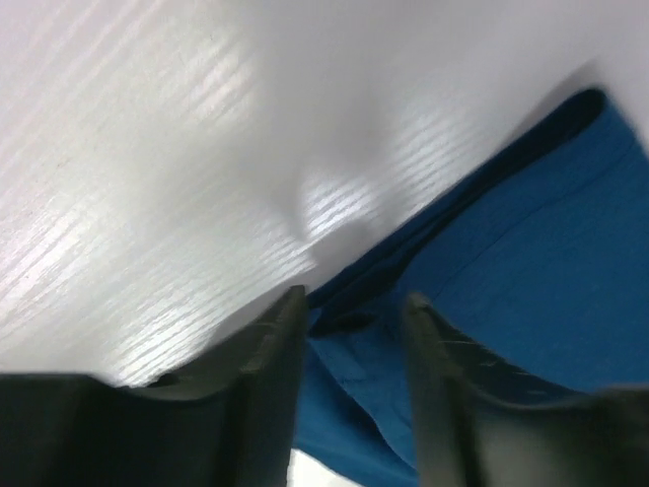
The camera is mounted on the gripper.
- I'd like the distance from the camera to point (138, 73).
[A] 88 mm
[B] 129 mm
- B
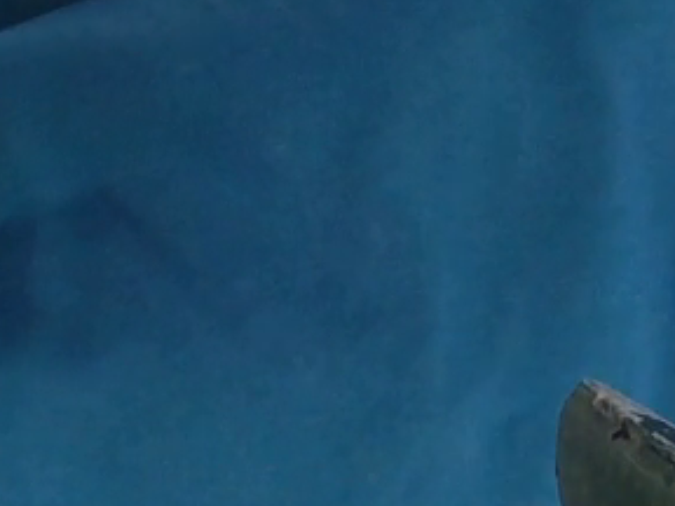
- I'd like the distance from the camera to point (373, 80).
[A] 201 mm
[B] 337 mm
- A
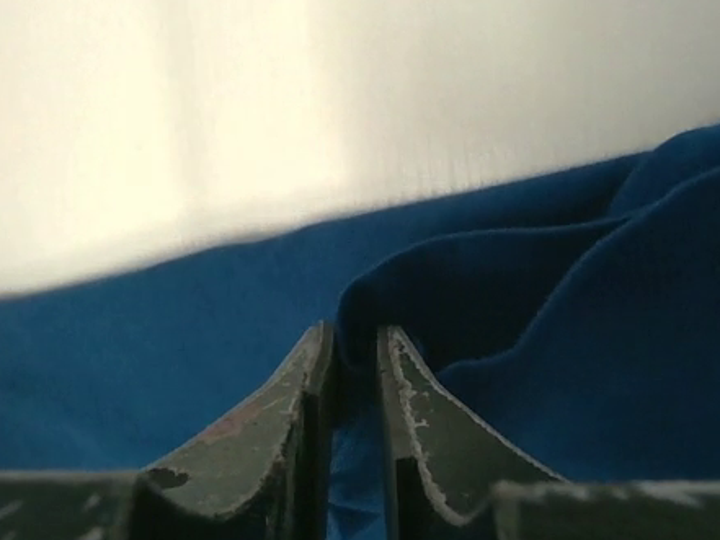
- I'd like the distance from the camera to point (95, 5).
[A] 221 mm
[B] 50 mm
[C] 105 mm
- A
